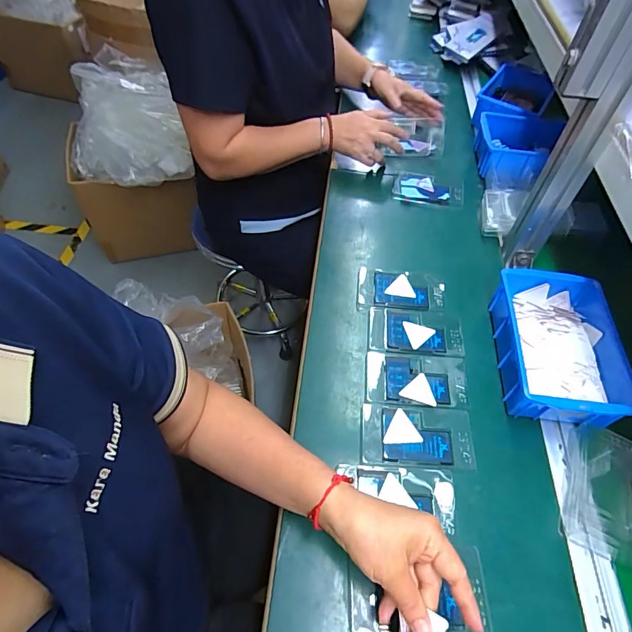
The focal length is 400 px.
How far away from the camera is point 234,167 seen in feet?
2.383

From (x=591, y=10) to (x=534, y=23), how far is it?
44.4cm

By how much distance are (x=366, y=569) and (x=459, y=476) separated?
0.169 m

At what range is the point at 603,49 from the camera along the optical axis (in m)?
0.412

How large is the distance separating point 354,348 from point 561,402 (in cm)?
24.9

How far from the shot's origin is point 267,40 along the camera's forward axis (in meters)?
0.631

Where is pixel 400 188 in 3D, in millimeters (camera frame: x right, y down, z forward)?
(152, -228, 725)

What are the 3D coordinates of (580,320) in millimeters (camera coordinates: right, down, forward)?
(363, 7, 537)

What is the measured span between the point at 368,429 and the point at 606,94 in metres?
0.456

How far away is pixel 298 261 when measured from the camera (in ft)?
2.828

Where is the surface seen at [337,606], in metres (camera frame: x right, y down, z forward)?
(0.021, 0.273, 0.364)

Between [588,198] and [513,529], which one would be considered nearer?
[513,529]

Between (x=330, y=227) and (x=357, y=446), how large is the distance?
39.3 cm

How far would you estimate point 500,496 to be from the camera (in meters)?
0.425

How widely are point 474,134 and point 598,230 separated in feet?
1.145

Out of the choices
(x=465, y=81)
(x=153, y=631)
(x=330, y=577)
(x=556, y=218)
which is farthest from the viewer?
(x=465, y=81)

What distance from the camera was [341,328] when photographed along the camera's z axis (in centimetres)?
55.5

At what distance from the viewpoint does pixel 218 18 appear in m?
0.603

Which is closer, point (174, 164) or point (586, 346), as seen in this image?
point (586, 346)

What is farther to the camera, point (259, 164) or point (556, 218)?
point (259, 164)

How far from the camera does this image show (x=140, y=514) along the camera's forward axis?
0.953 feet

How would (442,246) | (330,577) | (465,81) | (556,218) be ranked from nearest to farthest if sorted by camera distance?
(330,577) → (556,218) → (442,246) → (465,81)

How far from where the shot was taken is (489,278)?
621 mm
